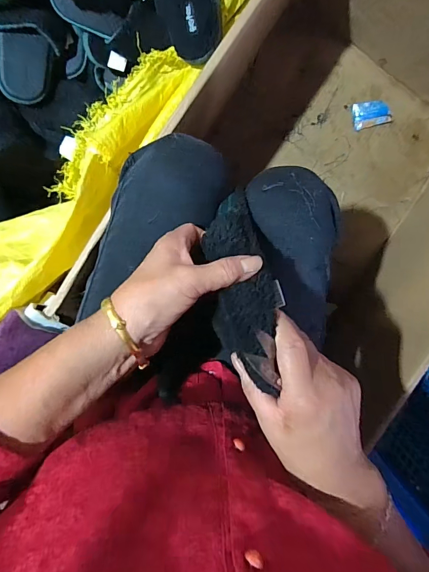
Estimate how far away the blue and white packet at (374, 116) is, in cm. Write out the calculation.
Opposite edges: (351, 118), (391, 111)
Actual size ≈ 8.4 cm
Size in the image = √((391 - 351)² + (118 - 111)²) = 41 px
Focal length ≈ 360 px
Depth = focal length · actual size / size in the image = 360 · 8.4 / 41 = 73.8 cm
